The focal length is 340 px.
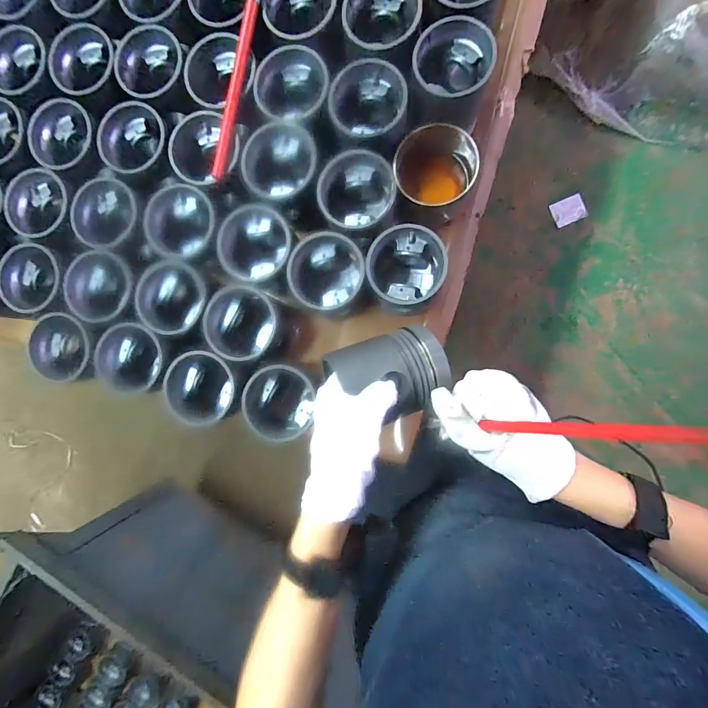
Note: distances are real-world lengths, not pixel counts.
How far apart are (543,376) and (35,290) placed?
1.428 m

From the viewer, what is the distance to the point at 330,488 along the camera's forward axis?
293 mm

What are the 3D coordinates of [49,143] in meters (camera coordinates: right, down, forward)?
(-0.421, -0.290, 0.475)

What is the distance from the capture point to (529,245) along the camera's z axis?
1.280 m

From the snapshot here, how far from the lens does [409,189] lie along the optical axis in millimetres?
479

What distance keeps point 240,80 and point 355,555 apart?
537mm

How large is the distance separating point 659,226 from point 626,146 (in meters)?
0.308

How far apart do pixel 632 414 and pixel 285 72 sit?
142.3 centimetres

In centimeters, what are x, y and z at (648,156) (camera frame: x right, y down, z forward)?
(100.8, -67.4, 118.1)

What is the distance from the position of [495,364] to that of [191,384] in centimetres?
115.0

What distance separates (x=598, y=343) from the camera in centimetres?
129.3

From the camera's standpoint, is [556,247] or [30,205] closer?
[30,205]

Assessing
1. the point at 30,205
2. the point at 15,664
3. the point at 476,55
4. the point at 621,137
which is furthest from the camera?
the point at 621,137

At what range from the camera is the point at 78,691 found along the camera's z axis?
3.459 feet

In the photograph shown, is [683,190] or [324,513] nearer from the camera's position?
[324,513]

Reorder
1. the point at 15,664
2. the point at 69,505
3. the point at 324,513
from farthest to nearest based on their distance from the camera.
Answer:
the point at 69,505 > the point at 15,664 > the point at 324,513

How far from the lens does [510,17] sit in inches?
18.40

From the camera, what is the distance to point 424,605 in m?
0.267

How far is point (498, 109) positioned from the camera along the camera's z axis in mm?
490

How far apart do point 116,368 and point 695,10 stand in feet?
6.044

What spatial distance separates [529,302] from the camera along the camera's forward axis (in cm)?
129.2

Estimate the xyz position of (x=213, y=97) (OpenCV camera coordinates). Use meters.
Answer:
(-0.188, -0.343, 0.461)

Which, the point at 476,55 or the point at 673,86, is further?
the point at 673,86
